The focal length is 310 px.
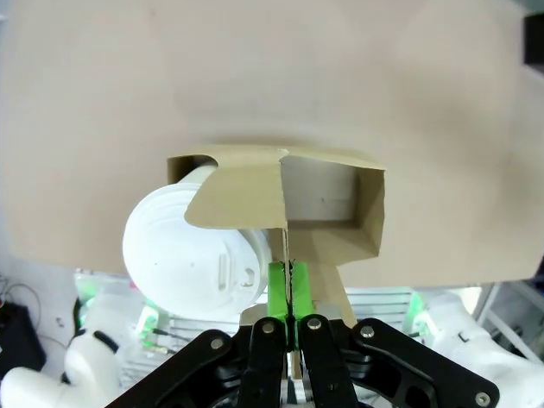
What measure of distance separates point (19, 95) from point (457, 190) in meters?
0.797

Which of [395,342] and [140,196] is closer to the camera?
[395,342]

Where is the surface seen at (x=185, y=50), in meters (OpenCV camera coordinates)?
(-0.126, -0.224, 0.407)

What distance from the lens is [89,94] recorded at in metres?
0.413

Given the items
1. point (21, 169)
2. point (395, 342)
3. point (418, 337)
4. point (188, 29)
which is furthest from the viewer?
point (418, 337)

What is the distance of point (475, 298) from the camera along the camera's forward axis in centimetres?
73.7

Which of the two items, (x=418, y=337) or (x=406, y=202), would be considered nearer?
(x=406, y=202)

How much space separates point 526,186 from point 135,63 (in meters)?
0.760

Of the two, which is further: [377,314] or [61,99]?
[377,314]

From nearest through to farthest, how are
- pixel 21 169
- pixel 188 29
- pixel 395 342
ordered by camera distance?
pixel 395 342, pixel 188 29, pixel 21 169

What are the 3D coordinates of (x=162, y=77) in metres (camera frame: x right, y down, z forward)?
(-0.160, -0.187, 0.416)

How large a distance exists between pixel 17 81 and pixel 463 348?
1038mm

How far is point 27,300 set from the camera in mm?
1515

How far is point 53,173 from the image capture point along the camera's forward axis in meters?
0.442

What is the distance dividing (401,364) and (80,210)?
0.530 metres

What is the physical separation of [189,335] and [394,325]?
0.523 m

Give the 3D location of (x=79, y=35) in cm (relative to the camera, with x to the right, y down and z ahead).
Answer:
(-30.7, -27.1, 38.3)

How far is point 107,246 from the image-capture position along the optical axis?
1.589ft

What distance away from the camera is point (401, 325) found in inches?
28.68

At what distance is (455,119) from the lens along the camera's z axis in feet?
1.494

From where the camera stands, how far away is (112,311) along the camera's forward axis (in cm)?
57.3

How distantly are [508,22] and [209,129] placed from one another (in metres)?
0.601

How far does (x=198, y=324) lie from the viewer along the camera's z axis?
69.9 cm
